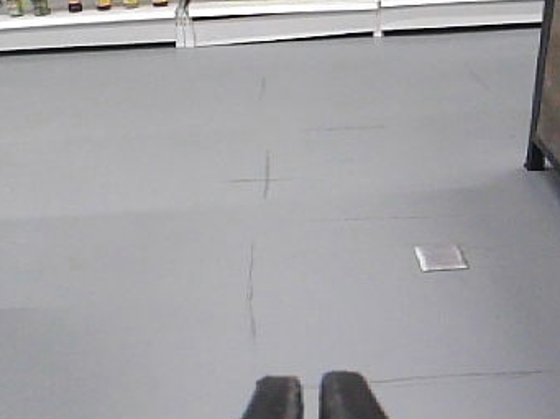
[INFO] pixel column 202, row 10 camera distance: 3.95 metres
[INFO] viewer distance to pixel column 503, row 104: 3.03 metres
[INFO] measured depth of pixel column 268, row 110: 3.12 metres
